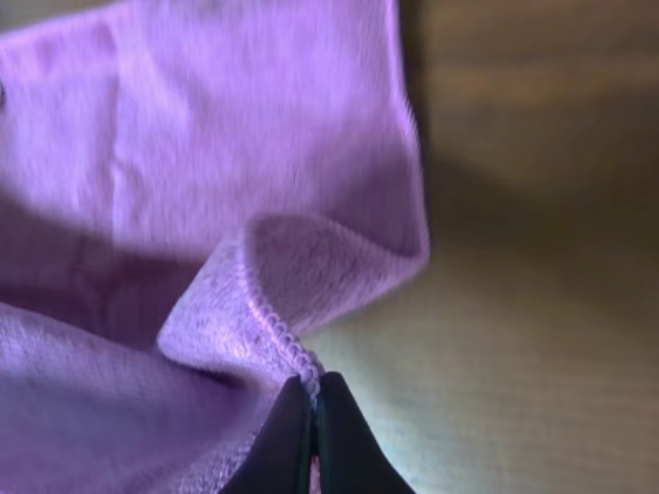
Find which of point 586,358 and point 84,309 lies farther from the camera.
point 84,309
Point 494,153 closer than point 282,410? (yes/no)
No.
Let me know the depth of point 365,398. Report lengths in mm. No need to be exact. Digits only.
174
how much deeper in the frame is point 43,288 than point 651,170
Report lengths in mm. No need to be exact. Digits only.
75
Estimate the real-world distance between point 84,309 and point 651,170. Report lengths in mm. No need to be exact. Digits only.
240
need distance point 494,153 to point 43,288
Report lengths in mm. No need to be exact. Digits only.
224
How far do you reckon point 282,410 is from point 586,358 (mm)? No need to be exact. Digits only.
121
